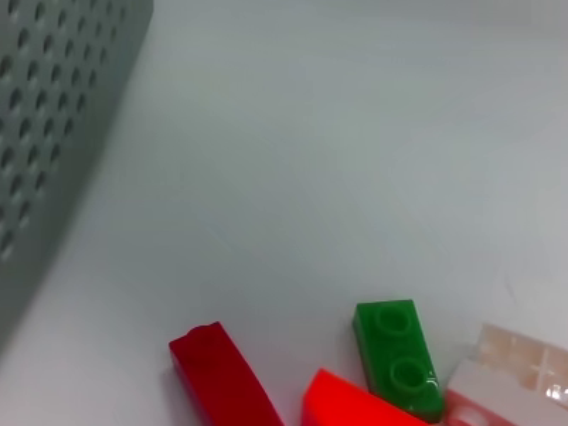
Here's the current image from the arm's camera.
Along the viewing direction, how far away is the green block located at (401, 375), in millimeters?
Answer: 215 millimetres
To grasp the green block located at (401, 375), what opening width is needed, in millimeters?
Answer: 16 millimetres
Give me the longest visible dimension of the green block located at (401, 375). Measure in millimeters.
Answer: 30 millimetres
